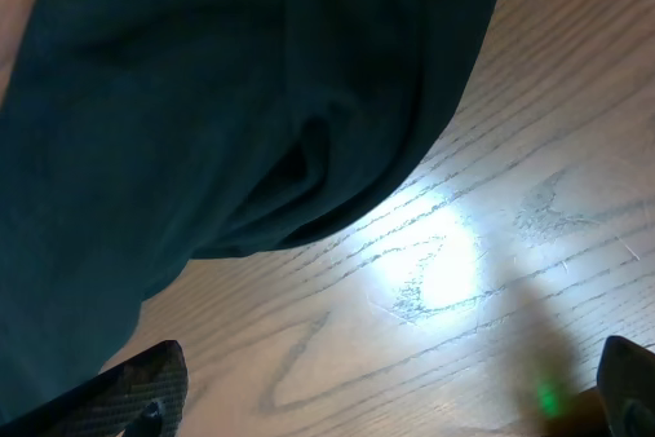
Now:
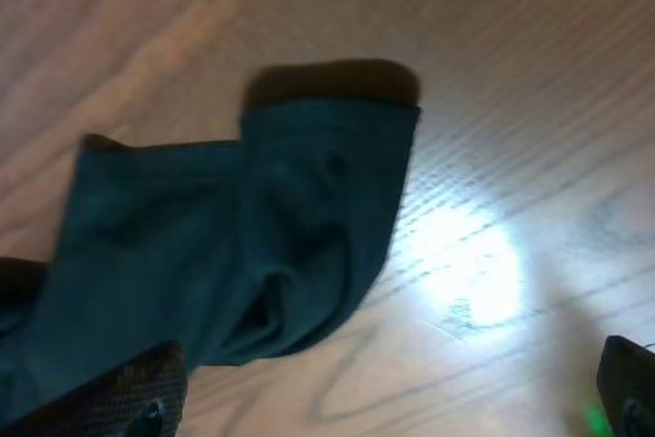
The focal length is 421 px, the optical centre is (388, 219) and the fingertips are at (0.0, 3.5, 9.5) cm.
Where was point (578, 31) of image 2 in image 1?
[520, 10]
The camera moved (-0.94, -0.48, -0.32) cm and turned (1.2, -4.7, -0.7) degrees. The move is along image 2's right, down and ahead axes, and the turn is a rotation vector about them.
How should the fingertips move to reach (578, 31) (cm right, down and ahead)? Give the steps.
Same point in image 1: (520, 10)
Lens distortion: small
Corrected for the turn = (520, 10) rotated by (-1.2, 4.7, 0.7) degrees = (560, 17)
Shift in x = 560 - 578 = -18 px
Pixels from centre = 560 - 388 = 172 px
Depth = (focal length * move right - pixels from centre * move ahead) / shift = (421 * (-0.94) - 172 * (-0.32)) / (-18) = (-395.74 - (-55.04)) / (-18) = -340.7 / (-18) = 18.9 cm
Right of the camera = (x - centre x) * depth / focal length = (578 - 388) * 18.9 / 421 = 8.5 cm
Down from the camera = (y - centre y) * depth / focal length = (31 - 219) * 18.9 / 421 = -8.4 cm
From the fingertips = (right, down, depth) - fingertips = (8.5, -8.4, 18.9) - (0.0, 3.5, 9.5) = (8.5, -11.9, 9.4) cm
Between the fingers? no
